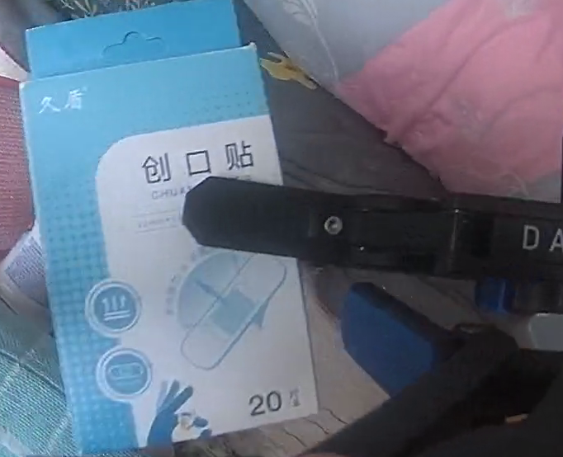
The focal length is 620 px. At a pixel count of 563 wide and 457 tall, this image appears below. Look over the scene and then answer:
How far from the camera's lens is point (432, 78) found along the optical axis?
1.772 ft

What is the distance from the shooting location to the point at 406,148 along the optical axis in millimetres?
612

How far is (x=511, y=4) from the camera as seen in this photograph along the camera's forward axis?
50.8 cm

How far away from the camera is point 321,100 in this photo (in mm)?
618

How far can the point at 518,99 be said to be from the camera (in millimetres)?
519

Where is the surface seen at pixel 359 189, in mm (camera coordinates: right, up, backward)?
(71, 34, -553)

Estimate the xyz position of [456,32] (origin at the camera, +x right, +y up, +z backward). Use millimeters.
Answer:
(162, 167, -517)

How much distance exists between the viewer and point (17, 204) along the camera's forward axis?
0.345 metres

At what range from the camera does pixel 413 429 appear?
0.076m

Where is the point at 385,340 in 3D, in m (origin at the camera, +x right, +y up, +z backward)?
(0.022, -0.023, -0.123)

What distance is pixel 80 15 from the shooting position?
458 millimetres

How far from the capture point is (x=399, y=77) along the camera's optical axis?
1.818 ft
